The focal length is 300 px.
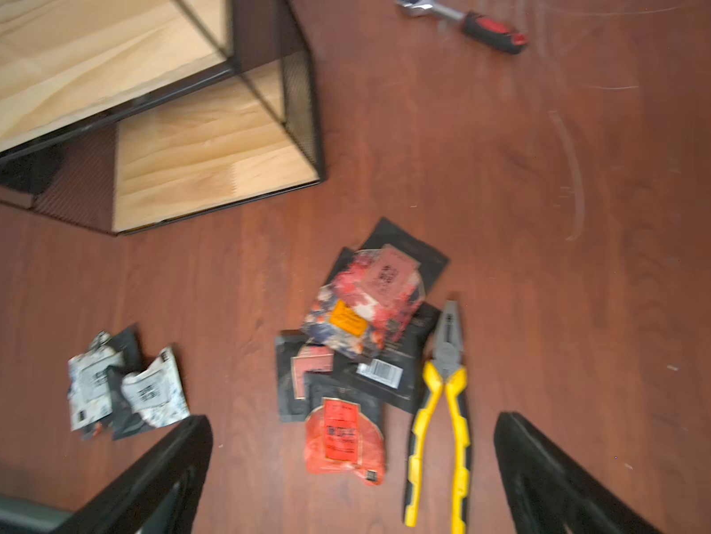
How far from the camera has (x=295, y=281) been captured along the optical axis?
0.32m

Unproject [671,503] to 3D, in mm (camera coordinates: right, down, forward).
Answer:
(229, 159, 218)

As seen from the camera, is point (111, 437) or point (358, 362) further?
point (111, 437)

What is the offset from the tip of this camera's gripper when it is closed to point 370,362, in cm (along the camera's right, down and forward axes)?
(1.3, 2.8, 16.8)

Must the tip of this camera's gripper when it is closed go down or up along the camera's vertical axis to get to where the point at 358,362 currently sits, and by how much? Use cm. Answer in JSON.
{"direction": "down", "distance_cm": 2.8}

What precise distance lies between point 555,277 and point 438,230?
4.17 inches

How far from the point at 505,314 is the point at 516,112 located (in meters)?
0.18

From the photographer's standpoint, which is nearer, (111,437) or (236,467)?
(236,467)

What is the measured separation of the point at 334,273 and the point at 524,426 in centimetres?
22.8

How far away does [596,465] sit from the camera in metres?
0.23

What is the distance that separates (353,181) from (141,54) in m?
0.19

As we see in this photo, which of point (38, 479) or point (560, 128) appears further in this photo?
point (38, 479)

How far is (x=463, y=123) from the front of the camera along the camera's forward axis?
0.30m

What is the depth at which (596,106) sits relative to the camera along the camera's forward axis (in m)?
0.27

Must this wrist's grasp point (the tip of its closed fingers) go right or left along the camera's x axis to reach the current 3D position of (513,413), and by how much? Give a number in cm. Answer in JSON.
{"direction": "right", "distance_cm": 5.0}

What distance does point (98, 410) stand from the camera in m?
0.36

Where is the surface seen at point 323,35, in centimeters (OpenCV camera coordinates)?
(-3.9, -26.1, 36.0)

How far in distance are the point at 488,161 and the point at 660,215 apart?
0.461 feet

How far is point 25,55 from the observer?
0.21 meters

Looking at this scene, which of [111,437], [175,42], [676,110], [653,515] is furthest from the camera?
[111,437]

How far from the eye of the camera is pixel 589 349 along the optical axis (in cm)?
24.4

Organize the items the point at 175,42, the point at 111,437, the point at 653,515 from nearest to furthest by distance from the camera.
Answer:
the point at 175,42 → the point at 653,515 → the point at 111,437

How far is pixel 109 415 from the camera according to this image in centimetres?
35.3

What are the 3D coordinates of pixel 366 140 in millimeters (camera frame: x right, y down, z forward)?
(12, -128, 324)

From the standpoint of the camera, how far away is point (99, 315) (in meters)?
0.39

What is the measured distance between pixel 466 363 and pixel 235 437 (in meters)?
0.24

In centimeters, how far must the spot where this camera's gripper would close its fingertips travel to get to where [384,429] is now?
20.3
